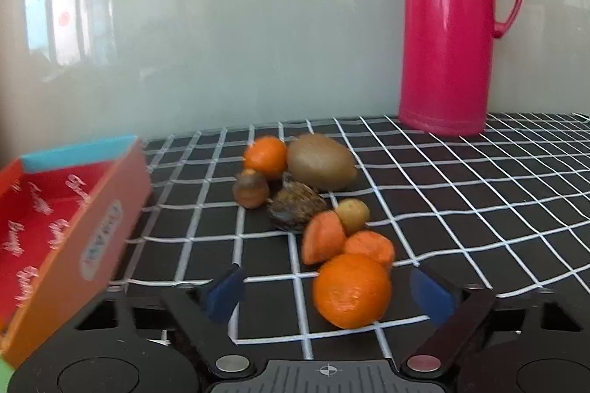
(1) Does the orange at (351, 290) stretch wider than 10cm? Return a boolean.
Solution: False
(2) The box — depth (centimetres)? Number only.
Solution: 24.3
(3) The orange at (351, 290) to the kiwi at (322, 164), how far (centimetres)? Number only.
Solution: 13.9
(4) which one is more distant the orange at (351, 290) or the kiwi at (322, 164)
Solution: kiwi
